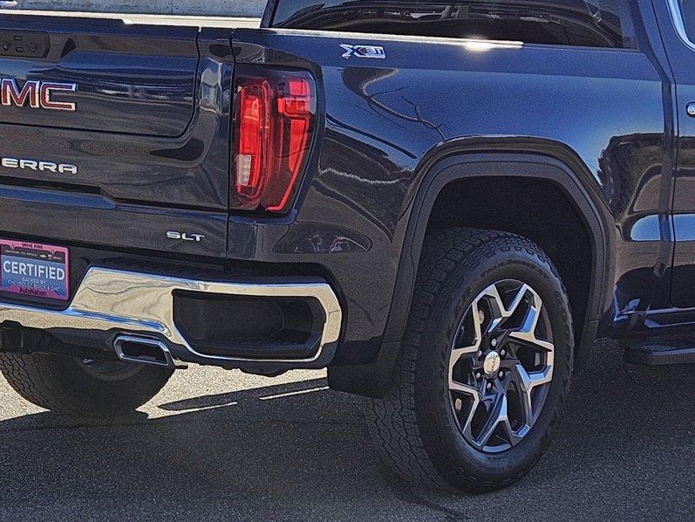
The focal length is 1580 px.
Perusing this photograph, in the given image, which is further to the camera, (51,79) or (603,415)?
(603,415)

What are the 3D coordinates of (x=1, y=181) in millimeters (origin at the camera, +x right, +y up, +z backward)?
(-1079, 250, -5000)

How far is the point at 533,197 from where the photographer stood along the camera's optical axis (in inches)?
216

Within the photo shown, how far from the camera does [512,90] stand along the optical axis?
5.06 meters

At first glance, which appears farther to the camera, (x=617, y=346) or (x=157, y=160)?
(x=617, y=346)

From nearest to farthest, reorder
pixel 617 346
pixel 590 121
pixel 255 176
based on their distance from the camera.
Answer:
pixel 255 176, pixel 590 121, pixel 617 346

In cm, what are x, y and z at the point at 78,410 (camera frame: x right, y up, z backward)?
(-103, -57, -613)

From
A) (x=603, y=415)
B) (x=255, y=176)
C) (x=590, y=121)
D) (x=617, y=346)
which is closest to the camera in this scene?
(x=255, y=176)

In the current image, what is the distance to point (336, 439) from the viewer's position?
5.95 m

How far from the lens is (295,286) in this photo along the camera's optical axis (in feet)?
14.8

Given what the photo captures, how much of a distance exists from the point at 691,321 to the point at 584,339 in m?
0.59

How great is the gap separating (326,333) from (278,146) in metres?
0.56

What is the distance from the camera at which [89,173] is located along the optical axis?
474 centimetres

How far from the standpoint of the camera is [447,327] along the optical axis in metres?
4.94

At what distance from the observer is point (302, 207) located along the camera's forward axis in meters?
4.55

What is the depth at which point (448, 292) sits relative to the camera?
494cm

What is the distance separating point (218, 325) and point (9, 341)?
81 cm

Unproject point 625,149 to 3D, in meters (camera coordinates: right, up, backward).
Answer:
(0.96, 0.39, -5.44)

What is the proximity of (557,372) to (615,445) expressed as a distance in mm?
733

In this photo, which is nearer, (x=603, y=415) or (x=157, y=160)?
(x=157, y=160)

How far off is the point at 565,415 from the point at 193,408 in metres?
1.52

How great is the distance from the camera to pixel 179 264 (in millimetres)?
4608

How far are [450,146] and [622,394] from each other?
7.89 feet
